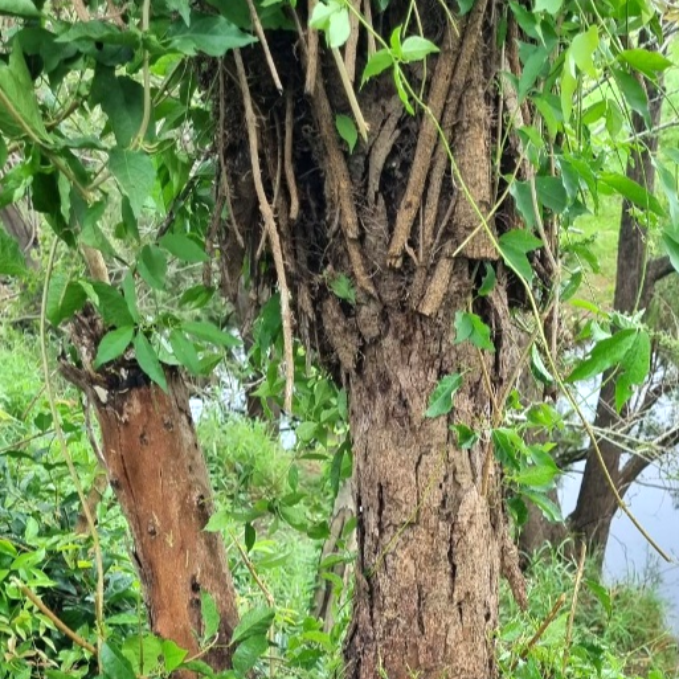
is the camera less than 400 centimetres away from the green leaf seen at (208, 36)

yes

Depth estimate for pixel (372, 244), please. A rough figure will do. Don't use digits.

two hundred twelve centimetres

What's the spatial distance between the green leaf seen at (208, 36) and pixel (498, 530)? A rough figure will do. Don't use digits.

one hundred centimetres

What distance separates the exposed bare wood seen at (270, 226) from the camera? A rough figure will do. Don't use digits.

two hundred four centimetres

How far from the exposed bare wood seen at (270, 226) is pixel (372, 244)? A rough figure will do. Don't use digits.

eighteen centimetres

How far away does pixel (498, 530) sit from the point where this was shot? A rough figure will do. Don't use digits.

two hundred thirty centimetres

What's the camera's distance to pixel (440, 249)? A rough figure will do. Don't use digits.

two hundred ten centimetres

